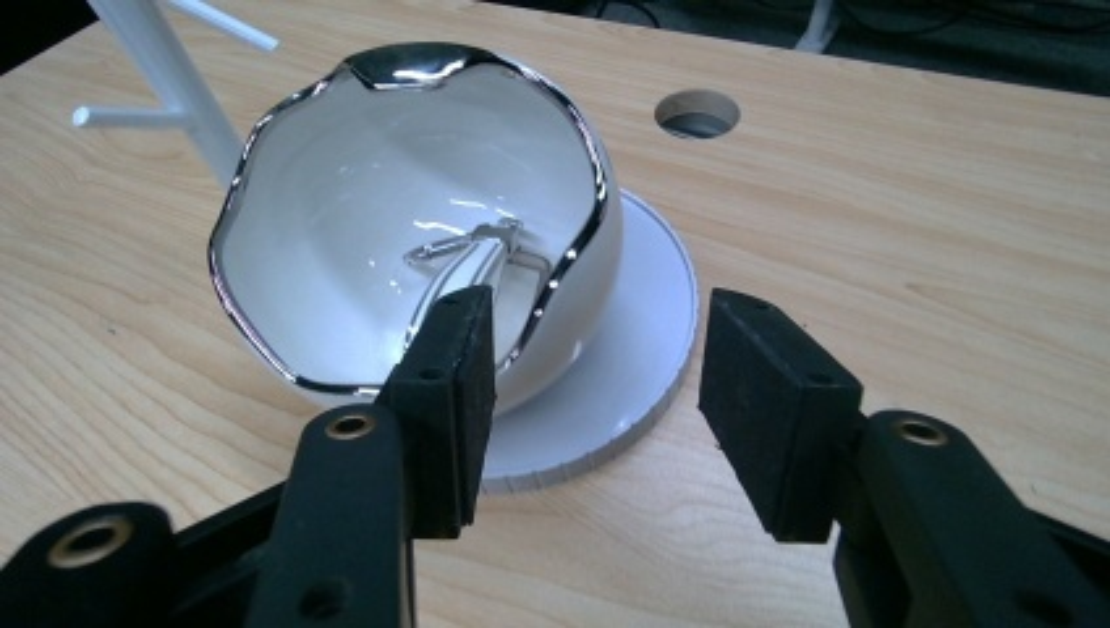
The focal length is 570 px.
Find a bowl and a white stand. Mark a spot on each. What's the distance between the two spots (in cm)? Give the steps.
Bowl: pixel (422, 189), depth ≈ 24.2 cm
White stand: pixel (189, 111), depth ≈ 24.0 cm
Difference in the image plane ≈ 10.5 cm
Depth difference = 24.2 - 24.0 = 0.2 cm
Total distance = √(difference in the image plane² + depth difference²) = √(10.5² + 0.2²) = 10.5 cm
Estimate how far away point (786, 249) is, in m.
0.271
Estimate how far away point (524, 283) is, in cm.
22.0
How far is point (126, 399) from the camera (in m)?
0.261
